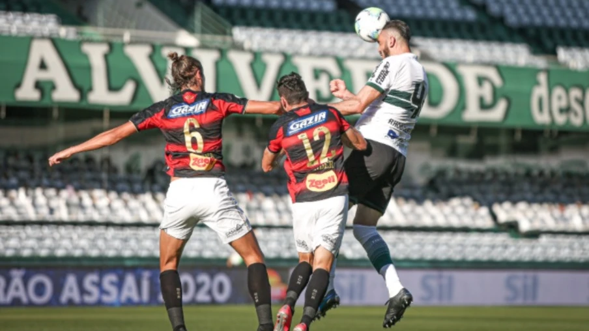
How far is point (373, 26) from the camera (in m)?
16.734
